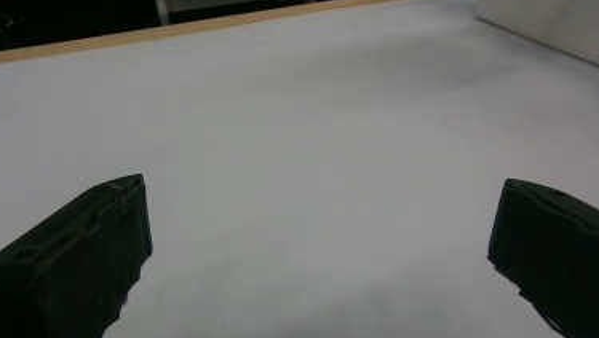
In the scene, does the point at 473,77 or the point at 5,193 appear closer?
the point at 5,193

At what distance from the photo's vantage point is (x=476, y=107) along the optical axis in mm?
294

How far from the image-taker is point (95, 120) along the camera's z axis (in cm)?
26.6

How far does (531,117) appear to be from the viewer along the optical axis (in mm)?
286

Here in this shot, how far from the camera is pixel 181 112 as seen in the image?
27.7 centimetres

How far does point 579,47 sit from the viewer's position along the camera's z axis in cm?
36.5

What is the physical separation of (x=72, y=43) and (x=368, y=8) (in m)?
0.384

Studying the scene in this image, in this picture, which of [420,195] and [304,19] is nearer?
[420,195]

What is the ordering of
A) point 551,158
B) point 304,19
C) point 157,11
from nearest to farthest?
point 551,158
point 304,19
point 157,11

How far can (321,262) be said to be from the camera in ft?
0.581

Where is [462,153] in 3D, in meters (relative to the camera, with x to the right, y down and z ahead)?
(0.114, -0.011, 0.247)

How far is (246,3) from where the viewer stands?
1826mm

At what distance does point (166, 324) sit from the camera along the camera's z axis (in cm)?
15.0

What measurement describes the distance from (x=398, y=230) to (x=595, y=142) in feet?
0.603

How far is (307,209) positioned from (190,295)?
7.9 cm

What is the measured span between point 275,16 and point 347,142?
328mm

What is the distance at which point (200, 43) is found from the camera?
382 millimetres

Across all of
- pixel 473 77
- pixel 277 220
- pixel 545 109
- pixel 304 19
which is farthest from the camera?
pixel 304 19

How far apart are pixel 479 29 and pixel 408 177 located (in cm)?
30.9

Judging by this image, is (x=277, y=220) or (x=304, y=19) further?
(x=304, y=19)

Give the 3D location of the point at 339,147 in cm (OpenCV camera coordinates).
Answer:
(2.8, -1.5, 24.8)

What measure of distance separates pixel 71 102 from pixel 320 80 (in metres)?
0.215

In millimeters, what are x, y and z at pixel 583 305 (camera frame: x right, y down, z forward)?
(57, 27, 70)
